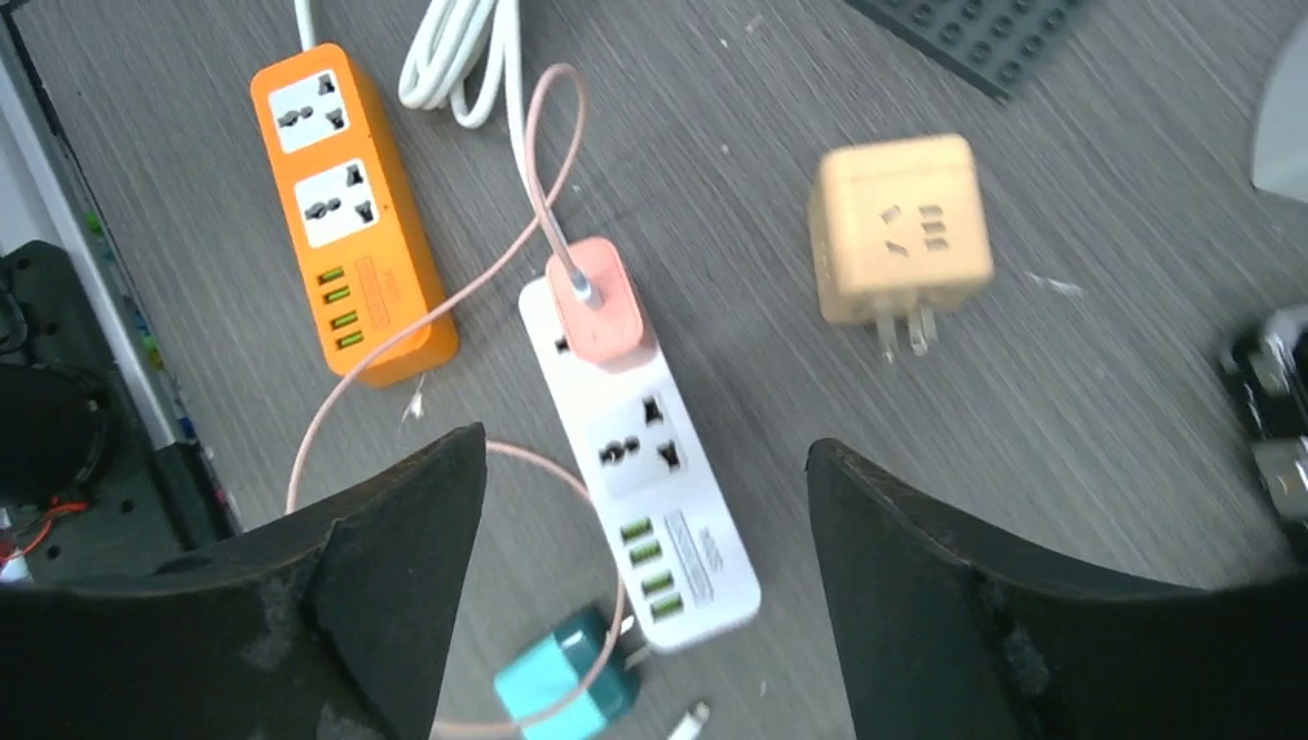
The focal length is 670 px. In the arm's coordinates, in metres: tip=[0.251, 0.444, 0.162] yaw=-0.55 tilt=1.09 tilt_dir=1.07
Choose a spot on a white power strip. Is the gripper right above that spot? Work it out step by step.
White power strip: at (637, 450)
Where the gripper would land: (677, 475)
Gap right in the image ≈ -0.015 m
Gap up in the image ≈ 0.009 m
Image right, in the arm's axes = (cos(yaw), sin(yaw)) = (cos(-0.55), sin(-0.55)) = (0.853, -0.523)
Image up, in the arm's axes = (-sin(yaw), cos(yaw)) = (0.523, 0.853)
Move = gap right × image right + gap up × image up = -0.015 × (0.853, -0.523) + 0.009 × (0.523, 0.853) = (-0.008, 0.016) m
Target = tip + move = (0.251, 0.444) + (-0.008, 0.016) = (0.243, 0.460) m
Distance to move = √((-0.008)² + 0.016²) = 0.018 m
Lined up (within 0.02 m)? 0.018 < 0.02, so yes
